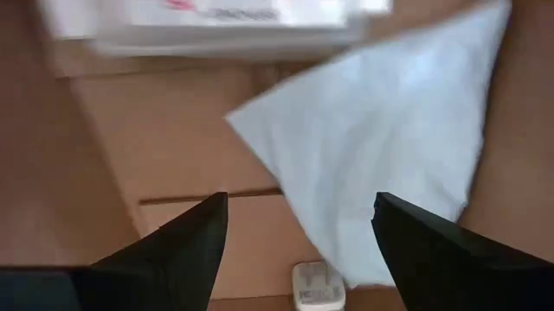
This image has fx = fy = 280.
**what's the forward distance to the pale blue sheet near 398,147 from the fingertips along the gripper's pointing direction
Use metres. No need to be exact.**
0.06 metres

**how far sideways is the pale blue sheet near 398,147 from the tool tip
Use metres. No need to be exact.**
right: 0.06 metres

